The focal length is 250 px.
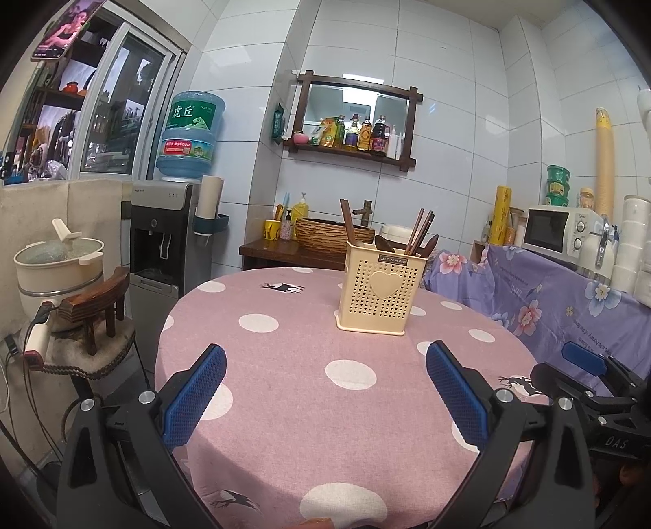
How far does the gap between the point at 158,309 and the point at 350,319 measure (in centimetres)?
88.8

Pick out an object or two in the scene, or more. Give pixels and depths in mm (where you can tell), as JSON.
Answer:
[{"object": "cream perforated utensil holder", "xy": [378, 286], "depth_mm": 426}, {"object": "small wooden stool", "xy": [98, 309]}, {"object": "lidded pot", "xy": [60, 256]}, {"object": "water dispenser", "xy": [167, 237]}, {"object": "round table", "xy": [284, 407], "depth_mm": 240}]

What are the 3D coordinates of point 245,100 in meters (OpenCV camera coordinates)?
(-0.380, -0.815, 0.932)

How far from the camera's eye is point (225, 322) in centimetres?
39.8

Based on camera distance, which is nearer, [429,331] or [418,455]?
[418,455]

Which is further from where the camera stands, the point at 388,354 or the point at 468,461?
the point at 388,354

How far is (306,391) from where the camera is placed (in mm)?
273

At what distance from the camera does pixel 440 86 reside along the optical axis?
1.164 metres

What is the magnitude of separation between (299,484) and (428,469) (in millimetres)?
121

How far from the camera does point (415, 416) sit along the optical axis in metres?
0.246

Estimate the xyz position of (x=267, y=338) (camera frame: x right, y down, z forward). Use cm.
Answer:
(-9.2, 10.3, 37.6)

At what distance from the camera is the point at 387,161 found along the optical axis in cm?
129.1

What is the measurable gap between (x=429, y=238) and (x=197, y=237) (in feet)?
4.135

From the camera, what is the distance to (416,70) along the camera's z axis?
3.770ft

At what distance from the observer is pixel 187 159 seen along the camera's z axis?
81.4 centimetres

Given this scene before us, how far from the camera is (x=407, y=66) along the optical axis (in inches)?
45.15

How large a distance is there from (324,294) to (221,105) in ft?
3.074

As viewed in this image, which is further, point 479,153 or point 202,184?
point 479,153
